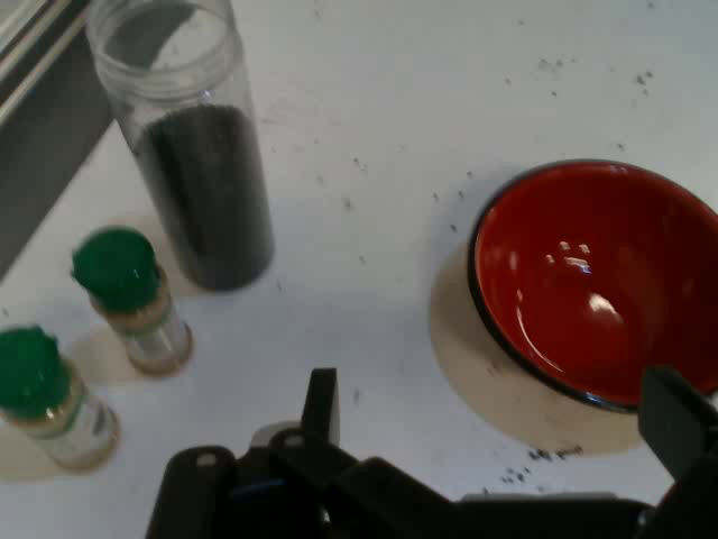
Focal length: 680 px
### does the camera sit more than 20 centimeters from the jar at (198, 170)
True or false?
true

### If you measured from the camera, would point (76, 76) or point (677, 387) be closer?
point (677, 387)

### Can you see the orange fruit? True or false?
false

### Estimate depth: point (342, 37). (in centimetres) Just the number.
54.4

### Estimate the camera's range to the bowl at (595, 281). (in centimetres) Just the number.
42.7

